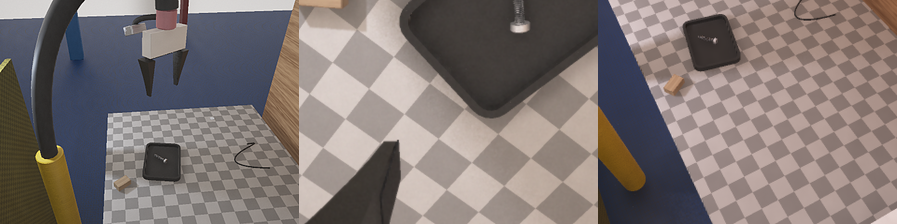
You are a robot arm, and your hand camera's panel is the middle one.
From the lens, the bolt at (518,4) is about 0.39m away.
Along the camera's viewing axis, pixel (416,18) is 0.41m out.
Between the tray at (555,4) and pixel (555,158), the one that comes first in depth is the tray at (555,4).
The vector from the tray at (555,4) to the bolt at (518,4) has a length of 0.03m.
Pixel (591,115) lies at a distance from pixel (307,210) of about 0.28m.
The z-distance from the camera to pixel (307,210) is 0.51m.
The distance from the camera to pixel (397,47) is 0.43m.
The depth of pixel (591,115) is 0.44m.
